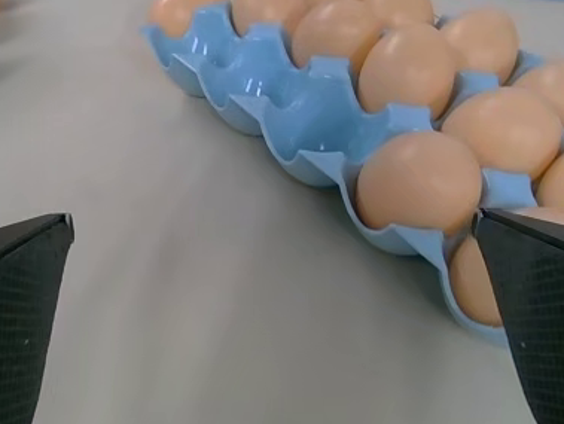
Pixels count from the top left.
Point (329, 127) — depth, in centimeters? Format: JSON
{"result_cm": 25.5}

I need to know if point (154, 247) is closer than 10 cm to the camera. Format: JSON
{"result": false}

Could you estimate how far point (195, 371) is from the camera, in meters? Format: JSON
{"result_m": 0.190}

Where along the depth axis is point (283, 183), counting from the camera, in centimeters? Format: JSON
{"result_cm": 26.9}

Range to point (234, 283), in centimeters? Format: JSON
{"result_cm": 22.0}

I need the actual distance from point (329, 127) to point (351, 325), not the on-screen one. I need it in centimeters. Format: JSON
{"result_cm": 8.9}

